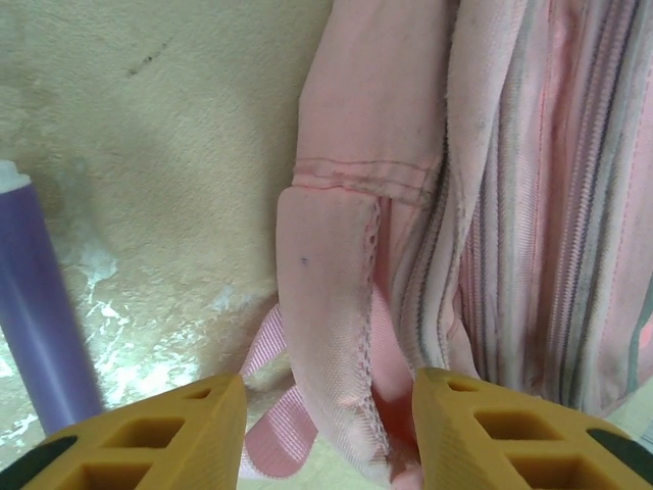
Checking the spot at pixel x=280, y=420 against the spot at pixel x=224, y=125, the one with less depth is the spot at pixel x=224, y=125.
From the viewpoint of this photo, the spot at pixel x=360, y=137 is 0.109m away.
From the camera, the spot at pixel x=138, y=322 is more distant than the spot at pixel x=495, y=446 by 0.066m.
